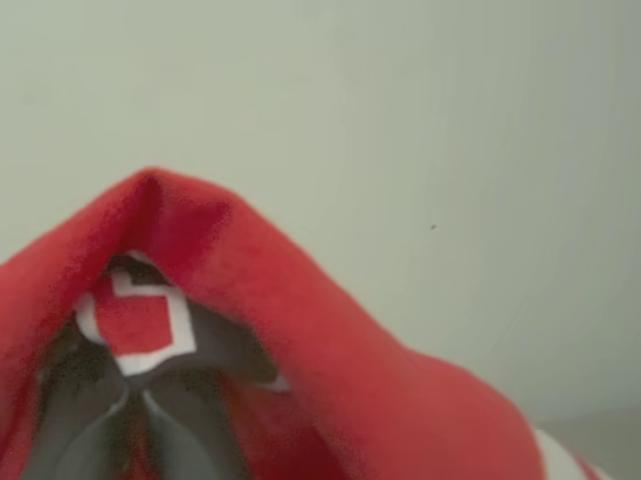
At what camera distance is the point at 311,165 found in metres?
0.69

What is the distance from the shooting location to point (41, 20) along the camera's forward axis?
1.961ft

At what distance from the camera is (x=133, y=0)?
0.62 m

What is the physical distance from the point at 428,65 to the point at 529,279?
27.9cm

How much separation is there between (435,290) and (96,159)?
42.9 cm

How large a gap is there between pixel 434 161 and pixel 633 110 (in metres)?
0.23

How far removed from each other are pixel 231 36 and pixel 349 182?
211 millimetres

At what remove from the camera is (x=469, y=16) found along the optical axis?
0.72 meters

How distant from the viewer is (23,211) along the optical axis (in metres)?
0.61

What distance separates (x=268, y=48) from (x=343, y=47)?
0.272 feet

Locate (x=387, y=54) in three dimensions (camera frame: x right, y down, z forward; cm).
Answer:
(6.9, -20.6, 70.0)

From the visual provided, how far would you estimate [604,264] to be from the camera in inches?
31.05

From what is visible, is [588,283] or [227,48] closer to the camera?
[227,48]

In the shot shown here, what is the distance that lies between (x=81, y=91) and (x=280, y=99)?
22.4 centimetres

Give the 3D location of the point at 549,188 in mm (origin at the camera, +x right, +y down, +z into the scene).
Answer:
(255, -57, 761)

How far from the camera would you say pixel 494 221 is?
749 mm

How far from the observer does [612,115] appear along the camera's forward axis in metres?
0.77

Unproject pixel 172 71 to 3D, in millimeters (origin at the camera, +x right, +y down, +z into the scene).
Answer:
(-164, -190, 641)

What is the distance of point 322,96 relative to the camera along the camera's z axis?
686 millimetres

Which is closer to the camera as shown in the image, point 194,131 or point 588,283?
point 194,131
